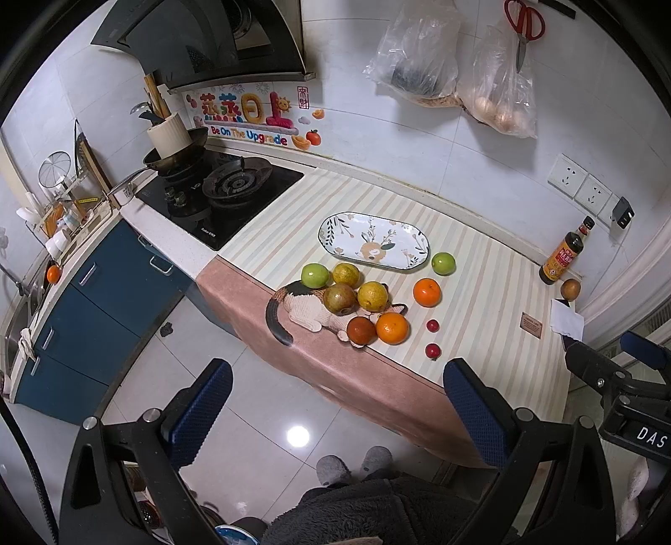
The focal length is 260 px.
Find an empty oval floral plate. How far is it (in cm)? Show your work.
Pixel: (373, 240)
Edges: (318, 229), (429, 253)
Apparent size = √((429 - 318)² + (253 - 229)²) = 114 px
True size ≈ 28.5 cm
Distance from the camera = focal length · true size / apparent size = 260 · 28.5 / 114 = 65.0 cm
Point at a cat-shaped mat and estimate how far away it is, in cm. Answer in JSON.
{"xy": [302, 312], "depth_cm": 55.0}
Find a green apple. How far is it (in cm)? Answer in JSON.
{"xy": [443, 263], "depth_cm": 56.4}
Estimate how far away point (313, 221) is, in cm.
70.0
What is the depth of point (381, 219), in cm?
66.3
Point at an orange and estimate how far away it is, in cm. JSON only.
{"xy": [392, 328], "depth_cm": 47.8}
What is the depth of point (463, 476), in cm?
85.9
